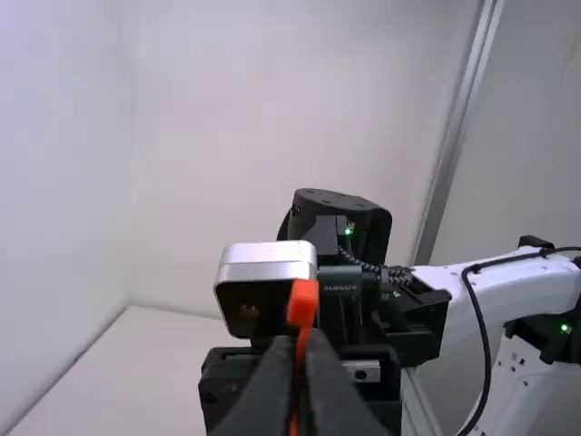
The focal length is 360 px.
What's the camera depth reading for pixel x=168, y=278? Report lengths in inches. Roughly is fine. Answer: Roughly 40 inches.
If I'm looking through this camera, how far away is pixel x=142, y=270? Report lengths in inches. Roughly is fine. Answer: Roughly 39 inches.
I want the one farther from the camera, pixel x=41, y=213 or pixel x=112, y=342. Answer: Pixel x=112, y=342.
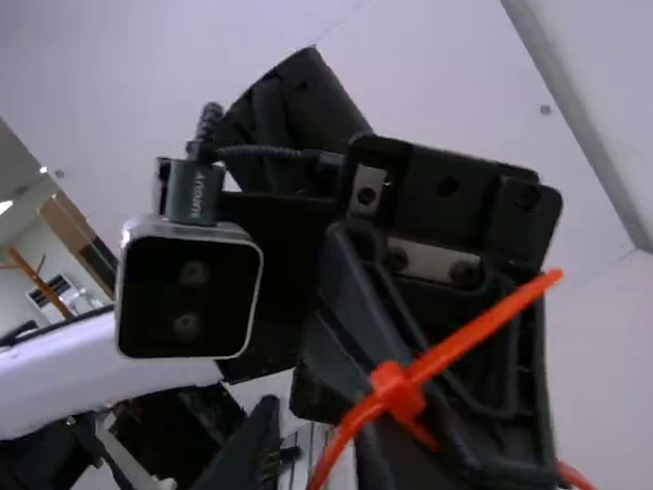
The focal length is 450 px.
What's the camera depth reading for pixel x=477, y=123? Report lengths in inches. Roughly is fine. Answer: Roughly 29 inches.
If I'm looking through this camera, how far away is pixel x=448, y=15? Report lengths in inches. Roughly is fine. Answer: Roughly 28 inches.
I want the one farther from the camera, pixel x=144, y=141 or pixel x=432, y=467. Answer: Pixel x=144, y=141.
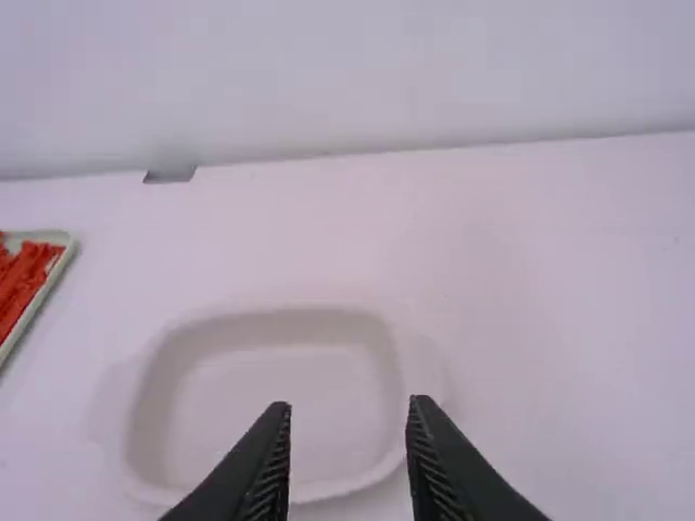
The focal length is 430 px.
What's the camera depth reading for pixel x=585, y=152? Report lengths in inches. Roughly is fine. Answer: Roughly 21 inches.
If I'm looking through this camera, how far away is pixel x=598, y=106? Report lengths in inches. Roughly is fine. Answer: Roughly 21 inches.
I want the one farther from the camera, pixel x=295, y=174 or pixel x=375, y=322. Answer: Pixel x=295, y=174.
